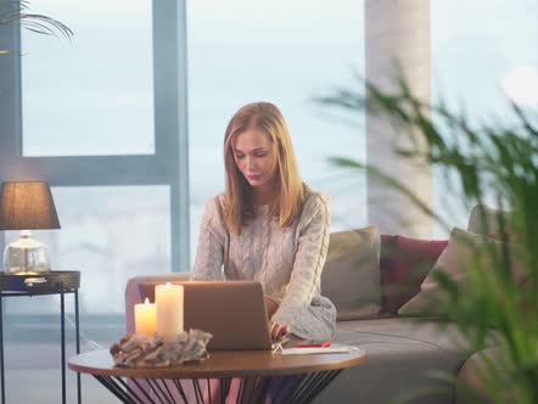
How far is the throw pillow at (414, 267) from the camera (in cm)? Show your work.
Edges: (395, 235), (395, 314)
Actual size across the line of sight ≈ 32.3 cm
Size in the image = 314 − 235 = 79 px
Focal length ≈ 1100 px
Depth = focal length × actual size / size in the image = 1100 × 32.3 / 79 = 449.7 cm
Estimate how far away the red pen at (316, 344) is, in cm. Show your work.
Edges: (296, 345), (331, 344)
Actual size across the line of sight ≈ 9.1 cm
Size in the image = √((331 − 296)² + (345 − 344)²) = 35 px
Depth = focal length × actual size / size in the image = 1100 × 9.1 / 35 = 286.0 cm
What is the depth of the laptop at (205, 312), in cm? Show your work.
Edges: (140, 297), (263, 297)
Actual size across the line of sight ≈ 29.0 cm
Size in the image = 263 − 140 = 123 px
Depth = focal length × actual size / size in the image = 1100 × 29.0 / 123 = 259.3 cm
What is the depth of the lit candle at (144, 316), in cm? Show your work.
Edges: (146, 297), (147, 335)
Actual size across the line of sight ≈ 8.9 cm
Size in the image = √((147 − 146)² + (335 − 297)²) = 38 px
Depth = focal length × actual size / size in the image = 1100 × 8.9 / 38 = 257.6 cm
